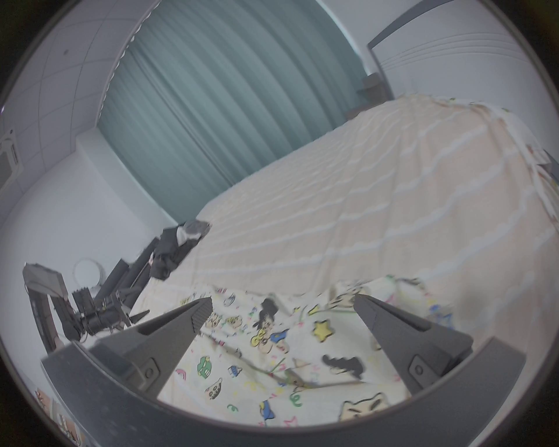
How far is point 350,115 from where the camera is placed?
1016 millimetres

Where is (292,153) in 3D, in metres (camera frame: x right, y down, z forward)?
(0.099, -0.506, 1.035)

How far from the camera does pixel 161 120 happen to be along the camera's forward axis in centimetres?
125.3

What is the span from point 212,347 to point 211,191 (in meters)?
1.918

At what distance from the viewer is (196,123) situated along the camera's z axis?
1.285m

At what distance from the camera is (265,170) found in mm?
1108

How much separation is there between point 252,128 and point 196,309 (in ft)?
5.100

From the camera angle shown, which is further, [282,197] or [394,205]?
[282,197]

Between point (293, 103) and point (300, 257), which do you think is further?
point (293, 103)

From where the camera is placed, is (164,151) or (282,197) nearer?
(282,197)

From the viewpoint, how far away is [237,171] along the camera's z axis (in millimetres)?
1616

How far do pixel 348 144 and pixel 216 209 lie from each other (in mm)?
950

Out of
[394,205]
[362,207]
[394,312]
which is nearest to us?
[394,312]

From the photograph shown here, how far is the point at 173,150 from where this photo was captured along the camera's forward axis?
59.21 inches

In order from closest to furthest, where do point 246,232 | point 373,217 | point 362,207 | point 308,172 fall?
point 373,217 < point 362,207 < point 246,232 < point 308,172

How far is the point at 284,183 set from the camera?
65.3 cm

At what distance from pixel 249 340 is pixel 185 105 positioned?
6.393 feet

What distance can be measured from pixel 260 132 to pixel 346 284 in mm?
1482

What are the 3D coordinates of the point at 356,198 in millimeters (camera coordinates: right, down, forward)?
(173, -55, 310)

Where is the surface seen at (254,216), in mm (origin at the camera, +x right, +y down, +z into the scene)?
(-94, -29, 579)

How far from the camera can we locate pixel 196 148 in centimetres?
147.0

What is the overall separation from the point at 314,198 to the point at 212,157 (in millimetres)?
1545

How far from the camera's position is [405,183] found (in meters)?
0.222
